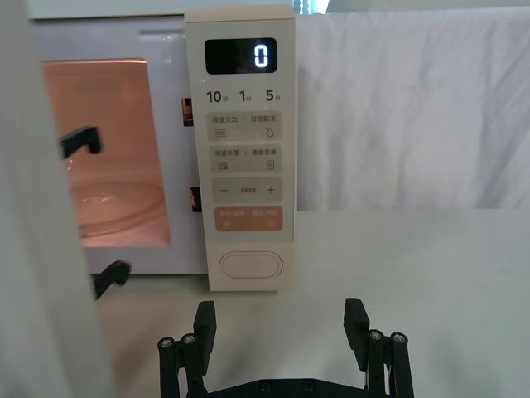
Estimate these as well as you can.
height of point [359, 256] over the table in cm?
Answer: 0.0
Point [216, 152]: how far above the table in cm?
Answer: 14.7
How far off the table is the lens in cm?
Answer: 20.5
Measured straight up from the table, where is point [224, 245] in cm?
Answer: 6.3
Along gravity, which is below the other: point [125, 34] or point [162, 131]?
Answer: point [162, 131]
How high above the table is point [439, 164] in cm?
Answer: 5.5
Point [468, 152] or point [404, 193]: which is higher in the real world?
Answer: point [468, 152]
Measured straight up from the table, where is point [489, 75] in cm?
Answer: 20.1
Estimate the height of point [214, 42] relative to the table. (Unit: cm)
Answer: 22.7
